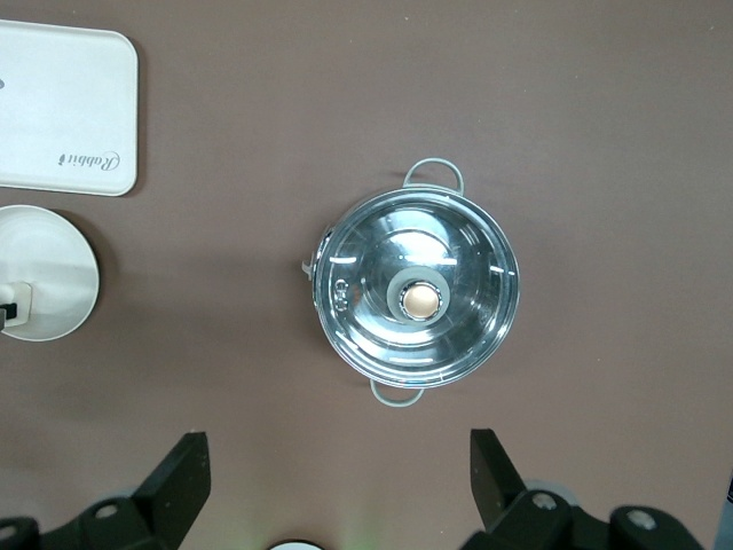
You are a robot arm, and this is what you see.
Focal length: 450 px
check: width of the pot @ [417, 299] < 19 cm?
No.

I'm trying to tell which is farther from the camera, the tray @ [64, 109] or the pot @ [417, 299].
The tray.

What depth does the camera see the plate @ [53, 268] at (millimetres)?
650 mm.

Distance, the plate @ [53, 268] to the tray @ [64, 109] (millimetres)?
229 mm.

